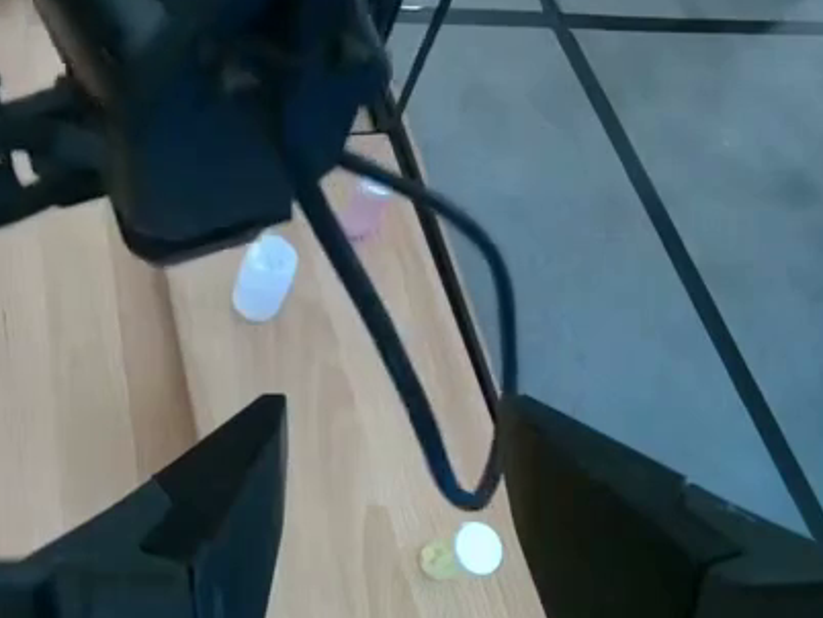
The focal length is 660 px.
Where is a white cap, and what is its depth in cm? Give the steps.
Location: (480, 551)
Edge pixels: (479, 522), (479, 574)
Apparent size = 574 - 522 = 52 px
True size: about 2.6 cm
Depth = focal length * true size / apparent size = 660 * 2.6 / 52 = 33.0 cm
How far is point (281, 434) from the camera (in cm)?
9.9
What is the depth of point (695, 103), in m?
2.237
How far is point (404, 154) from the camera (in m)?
0.564
